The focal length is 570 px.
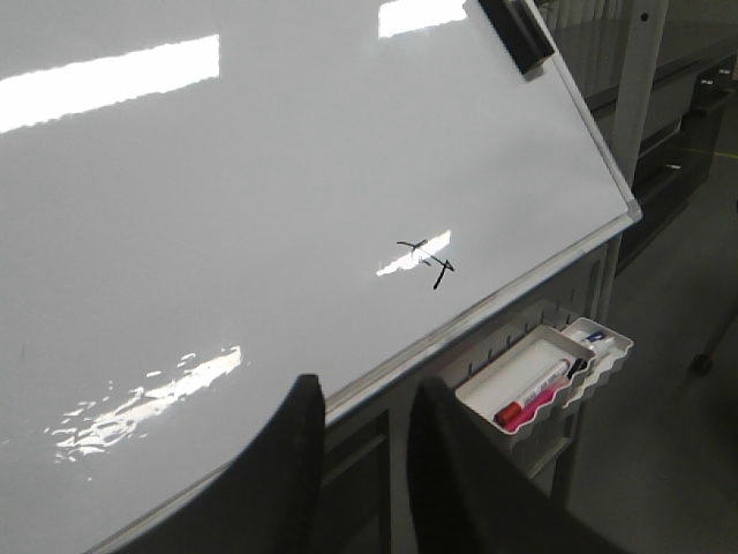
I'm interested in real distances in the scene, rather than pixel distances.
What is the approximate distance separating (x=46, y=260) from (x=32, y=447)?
4.69 inches

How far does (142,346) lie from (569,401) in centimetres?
54.3

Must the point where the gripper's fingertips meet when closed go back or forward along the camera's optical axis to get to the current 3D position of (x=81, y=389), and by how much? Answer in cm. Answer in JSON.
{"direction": "forward", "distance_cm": 25.8}

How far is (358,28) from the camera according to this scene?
58.0 centimetres

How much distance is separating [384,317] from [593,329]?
1.585 feet

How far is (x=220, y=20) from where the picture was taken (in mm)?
498

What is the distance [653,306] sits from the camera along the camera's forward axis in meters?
2.232

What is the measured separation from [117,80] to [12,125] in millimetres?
82

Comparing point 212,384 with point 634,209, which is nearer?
point 212,384

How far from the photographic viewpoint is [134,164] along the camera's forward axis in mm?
429

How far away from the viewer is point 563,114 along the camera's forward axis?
75.8 cm

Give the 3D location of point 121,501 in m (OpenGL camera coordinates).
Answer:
(-0.160, -0.159, -0.370)

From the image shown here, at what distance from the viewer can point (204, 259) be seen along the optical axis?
0.439m

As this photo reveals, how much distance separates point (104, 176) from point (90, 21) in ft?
0.413

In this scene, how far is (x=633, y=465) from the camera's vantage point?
155.6 cm

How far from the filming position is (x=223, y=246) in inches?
17.67

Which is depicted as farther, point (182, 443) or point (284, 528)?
point (182, 443)

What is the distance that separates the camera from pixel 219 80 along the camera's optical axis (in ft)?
1.588

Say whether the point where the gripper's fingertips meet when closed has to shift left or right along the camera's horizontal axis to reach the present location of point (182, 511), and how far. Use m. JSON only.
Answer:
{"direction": "left", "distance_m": 0.022}

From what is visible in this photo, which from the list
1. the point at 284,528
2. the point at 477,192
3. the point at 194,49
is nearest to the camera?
the point at 284,528

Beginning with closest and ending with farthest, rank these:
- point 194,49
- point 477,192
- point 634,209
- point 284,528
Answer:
point 284,528 → point 194,49 → point 477,192 → point 634,209

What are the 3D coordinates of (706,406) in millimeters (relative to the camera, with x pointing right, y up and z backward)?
(1024, -465, -1747)

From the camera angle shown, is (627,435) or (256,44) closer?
(256,44)

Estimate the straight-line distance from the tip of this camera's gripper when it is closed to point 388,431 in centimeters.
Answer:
50.0

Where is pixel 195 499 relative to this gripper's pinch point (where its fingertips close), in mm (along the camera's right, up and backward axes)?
(-21, 3, 46)

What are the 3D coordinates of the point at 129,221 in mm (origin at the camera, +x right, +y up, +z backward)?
(-175, 24, -417)

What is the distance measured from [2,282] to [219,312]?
5.52 inches
